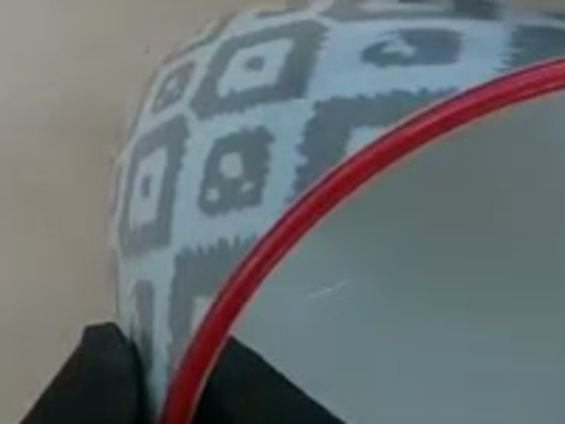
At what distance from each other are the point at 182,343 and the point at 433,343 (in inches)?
1.85

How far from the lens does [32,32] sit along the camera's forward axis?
0.23 metres

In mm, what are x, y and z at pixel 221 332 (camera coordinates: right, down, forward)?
(-6, 12, 89)

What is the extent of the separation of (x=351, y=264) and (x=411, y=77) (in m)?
0.03

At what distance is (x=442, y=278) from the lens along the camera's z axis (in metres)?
0.12

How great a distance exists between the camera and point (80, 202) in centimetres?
23.2

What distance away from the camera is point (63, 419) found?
77mm

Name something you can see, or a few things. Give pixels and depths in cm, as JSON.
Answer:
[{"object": "white mug", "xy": [512, 286], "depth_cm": 12.7}]

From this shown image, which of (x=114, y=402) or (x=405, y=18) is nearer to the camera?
(x=114, y=402)

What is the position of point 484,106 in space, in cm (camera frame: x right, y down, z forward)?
(1.9, -1.0, 9.4)

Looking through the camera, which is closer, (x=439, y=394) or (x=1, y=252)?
(x=439, y=394)

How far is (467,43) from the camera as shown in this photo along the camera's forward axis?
0.341 ft

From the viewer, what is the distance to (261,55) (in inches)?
4.44

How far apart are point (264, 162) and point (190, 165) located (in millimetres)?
11

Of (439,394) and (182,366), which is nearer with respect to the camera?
(182,366)

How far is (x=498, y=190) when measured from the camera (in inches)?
4.82

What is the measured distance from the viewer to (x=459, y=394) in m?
0.13

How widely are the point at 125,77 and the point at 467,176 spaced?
136 millimetres
